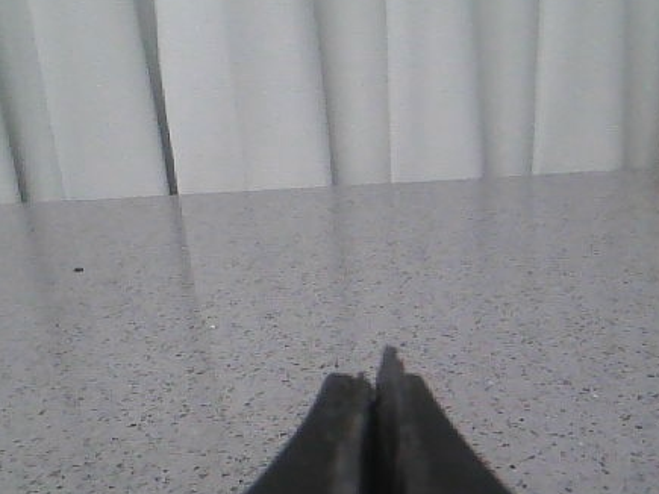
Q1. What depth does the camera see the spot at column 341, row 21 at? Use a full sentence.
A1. From the viewpoint of this photo, the spot at column 341, row 21 is 67.8 cm away.

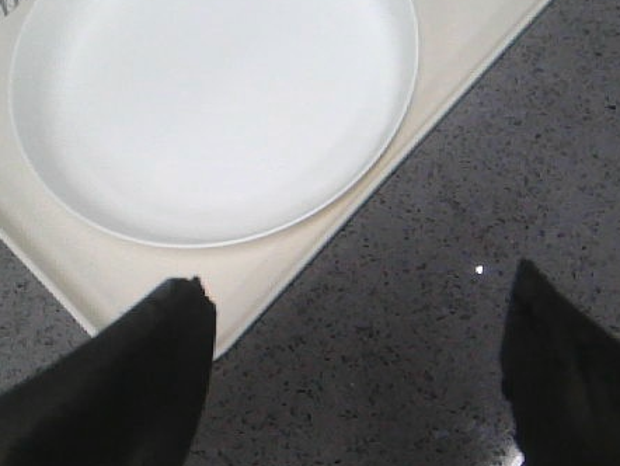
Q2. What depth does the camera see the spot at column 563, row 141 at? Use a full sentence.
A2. From the viewpoint of this photo, the spot at column 563, row 141 is 29.0 cm away.

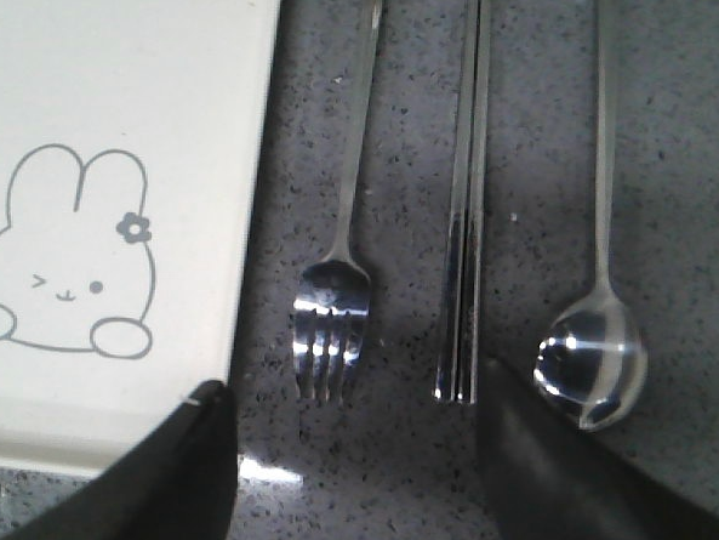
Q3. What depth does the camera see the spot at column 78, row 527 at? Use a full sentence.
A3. From the viewpoint of this photo, the spot at column 78, row 527 is 6.9 cm away.

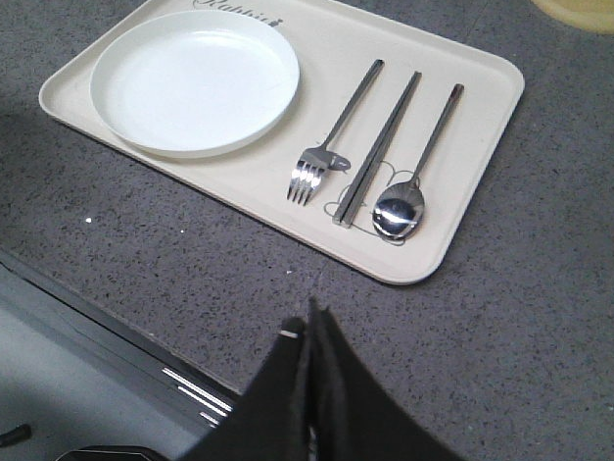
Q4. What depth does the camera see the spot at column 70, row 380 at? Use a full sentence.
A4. From the viewpoint of this photo, the spot at column 70, row 380 is 114.5 cm away.

